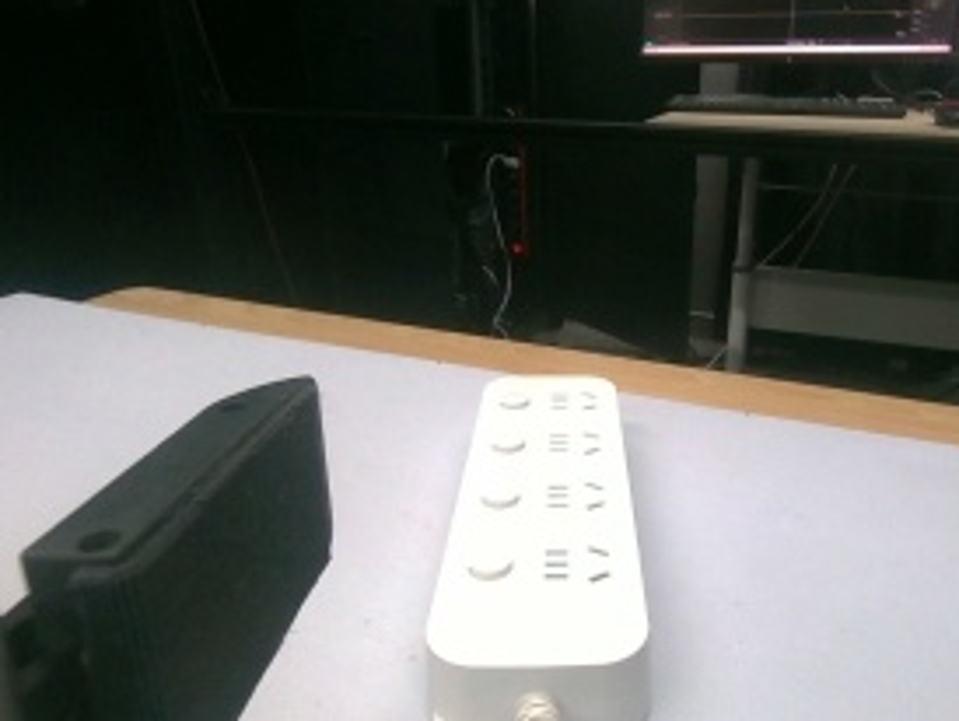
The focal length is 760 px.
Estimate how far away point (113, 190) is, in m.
1.430
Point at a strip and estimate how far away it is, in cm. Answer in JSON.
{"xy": [540, 547], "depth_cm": 26.7}
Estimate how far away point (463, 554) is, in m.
0.263
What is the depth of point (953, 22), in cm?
149.9
